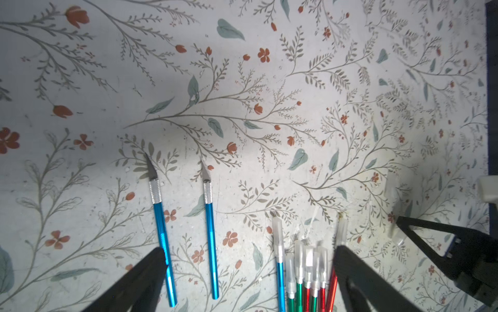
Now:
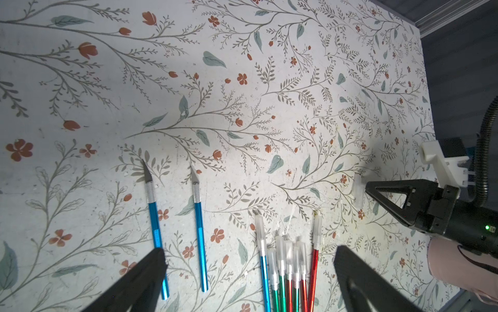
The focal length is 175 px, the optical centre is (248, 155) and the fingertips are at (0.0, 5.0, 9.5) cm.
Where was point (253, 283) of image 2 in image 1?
[268, 289]
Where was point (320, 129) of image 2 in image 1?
[353, 119]
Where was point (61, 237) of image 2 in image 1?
[58, 239]
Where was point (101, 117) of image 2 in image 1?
[96, 102]
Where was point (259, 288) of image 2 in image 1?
[274, 294]
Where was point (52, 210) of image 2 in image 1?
[46, 210]
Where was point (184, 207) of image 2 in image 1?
[193, 208]
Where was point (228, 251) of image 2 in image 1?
[241, 255]
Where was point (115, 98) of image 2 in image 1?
[112, 78]
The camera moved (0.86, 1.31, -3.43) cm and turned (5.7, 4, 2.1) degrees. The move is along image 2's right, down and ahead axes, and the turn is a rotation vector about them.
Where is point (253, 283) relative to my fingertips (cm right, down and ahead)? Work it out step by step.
In image 1: (268, 289)
Lens distortion: small
Corrected for the turn = (268, 289) rotated by (-5.7, -4, -2.1) degrees = (263, 317)
Parallax in y = 317 - 283 = 34 px
Pixels from centre = 317 - 155 = 162 px
Depth = (focal length * move down - pixels from centre * move ahead) / parallax = (175 * 1.31 - 162 * (-3.43)) / 34 = (229.25 - (-555.66)) / 34 = 784.91 / 34 = 23.1 cm
Right of the camera ~ 0.7 cm
Down from the camera ~ 15.8 cm
Offset = (right, down, depth) - fingertips = (0.7, 15.8, 23.1) - (0.0, 5.0, 9.5) = (0.7, 10.8, 13.6) cm
Between the fingers? no
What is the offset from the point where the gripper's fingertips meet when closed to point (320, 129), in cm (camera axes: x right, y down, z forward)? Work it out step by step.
In image 1: (353, 119)
Lens distortion: small
Corrected for the turn = (353, 119) rotated by (-5.7, -4, -2.1) degrees = (335, 134)
Parallax in x = 335 - 320 = 15 px
Pixels from centre = 335 - 248 = 87 px
Depth = (focal length * move right - pixels from centre * move ahead) / parallax = (175 * 0.86 - 87 * (-3.43)) / 15 = (150.5 - (-298.41)) / 15 = 448.91 / 15 = 29.9 cm
Right of the camera ~ 12.3 cm
Down from the camera ~ -4.1 cm
Offset = (right, down, depth) - fingertips = (12.3, -4.1, 29.9) - (0.0, 5.0, 9.5) = (12.3, -9.1, 20.4) cm
Between the fingers? no
